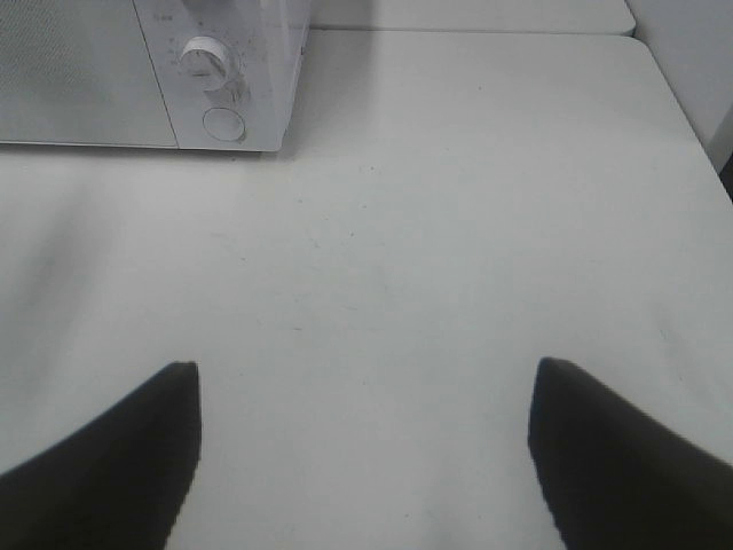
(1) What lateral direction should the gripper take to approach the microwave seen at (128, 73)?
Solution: left
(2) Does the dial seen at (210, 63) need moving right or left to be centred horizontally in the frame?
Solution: right
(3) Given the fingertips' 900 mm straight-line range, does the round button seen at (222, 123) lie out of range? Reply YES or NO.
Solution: NO
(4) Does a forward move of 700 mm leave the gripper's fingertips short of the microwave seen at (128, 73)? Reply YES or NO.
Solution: NO
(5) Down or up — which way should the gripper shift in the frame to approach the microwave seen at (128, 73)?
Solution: up
